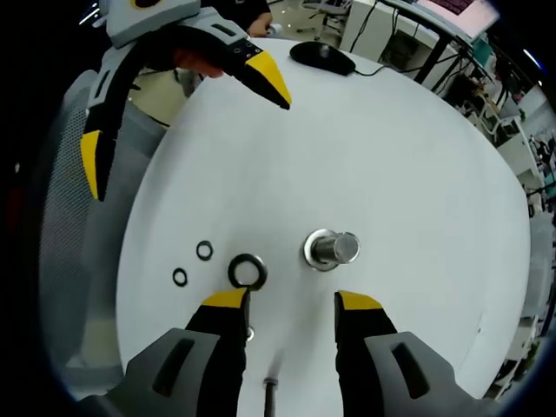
Query: Please report how much more distance separates the camera from the computer mouse located at (x=321, y=56) than from the large washer located at (x=246, y=270). Tell me briefly.
Result: 50mm behind.
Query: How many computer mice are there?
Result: There is one computer mouse.
Query: Please compute the straight-line distance between the spot located at (x=332, y=249) and the computer mouse located at (x=321, y=56). Tell me briefly.
Result: My estimate is 287mm.
Query: What's the distance to the spot at pixel (x=377, y=215) from the camera position? Tell me briefly.
Result: That's 173mm.
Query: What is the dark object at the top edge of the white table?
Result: It is a computer mouse with a cable.
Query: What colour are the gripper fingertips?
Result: Yellow and black
Query: How much distance separates the camera from the spot located at (x=332, y=249)? Tell me briefly.
Result: It's 104mm away.
